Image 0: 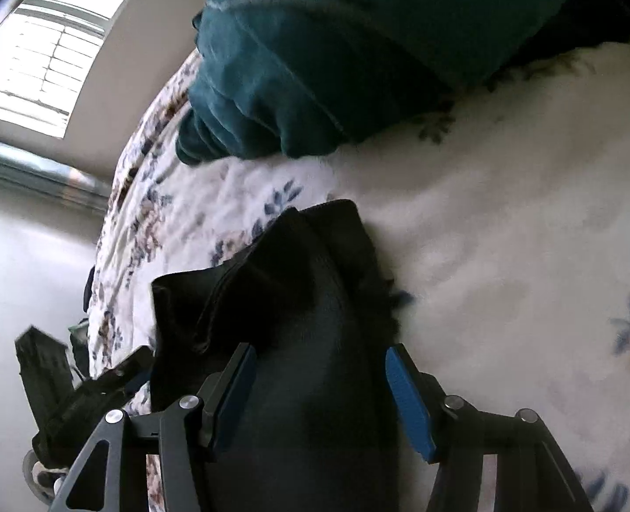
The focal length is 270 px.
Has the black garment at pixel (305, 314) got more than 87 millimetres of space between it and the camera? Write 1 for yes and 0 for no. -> 1
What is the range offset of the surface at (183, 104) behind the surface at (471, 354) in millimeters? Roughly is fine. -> 456 millimetres.
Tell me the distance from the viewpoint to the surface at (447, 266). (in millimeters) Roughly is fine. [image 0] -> 143 millimetres.
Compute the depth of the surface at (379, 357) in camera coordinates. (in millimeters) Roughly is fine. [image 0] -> 141 millimetres.
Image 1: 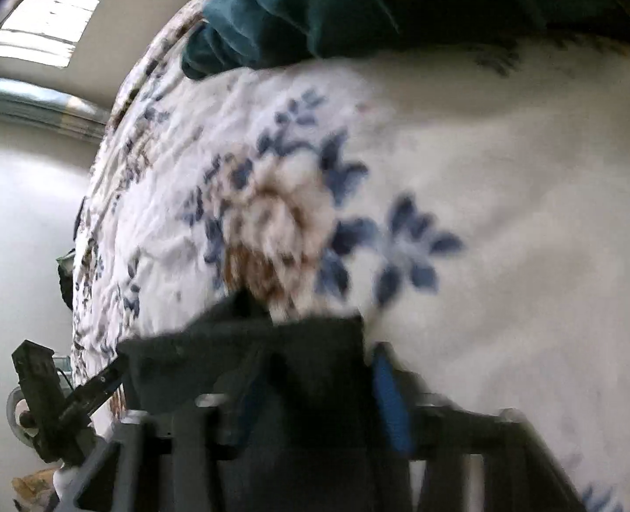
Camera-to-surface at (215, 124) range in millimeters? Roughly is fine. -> 245 millimetres.
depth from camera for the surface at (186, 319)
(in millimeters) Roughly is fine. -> 224 millimetres.
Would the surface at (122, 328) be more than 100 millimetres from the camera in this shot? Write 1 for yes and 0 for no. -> 1
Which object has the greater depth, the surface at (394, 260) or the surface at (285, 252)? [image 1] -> The surface at (285, 252).
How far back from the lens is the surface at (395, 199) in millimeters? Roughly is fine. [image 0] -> 175 millimetres.
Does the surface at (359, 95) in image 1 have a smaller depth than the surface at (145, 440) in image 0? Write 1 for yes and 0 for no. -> 0
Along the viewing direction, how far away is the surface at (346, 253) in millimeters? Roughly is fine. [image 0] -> 164 millimetres.
